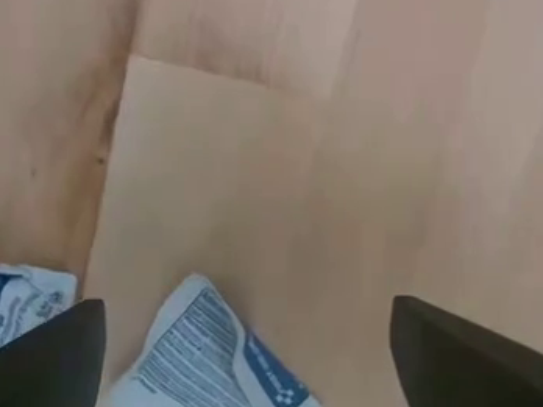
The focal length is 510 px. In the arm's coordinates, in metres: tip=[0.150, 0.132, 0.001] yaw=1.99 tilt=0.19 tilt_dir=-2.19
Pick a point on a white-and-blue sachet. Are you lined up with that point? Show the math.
White-and-blue sachet: pixel (212, 389)
Going straight down, the gripper lands at: (256, 295)
Offset right in the picture ≈ -0.011 m
Offset up in the picture ≈ -0.025 m
Picture right, in the arm's axes = (cos(yaw), sin(yaw)) = (cos(1.99), sin(1.99)) = (-0.407, 0.913)
Picture up, in the arm's axes = (-sin(yaw), cos(yaw)) = (-0.913, -0.407)
Move = offset right × picture right + offset up × picture up = -0.011 × (-0.407, 0.913) + (-0.025) × (-0.913, -0.407) = (0.027, 0.000) m
New position = tip + move = (0.150, 0.132) + (0.027, 0.000) = (0.177, 0.132) m
Length of the move = √(0.027² + 0.000²) = 0.027 m
Lined up (within 0.02 m)? 0.027 ≥ 0.02, so no
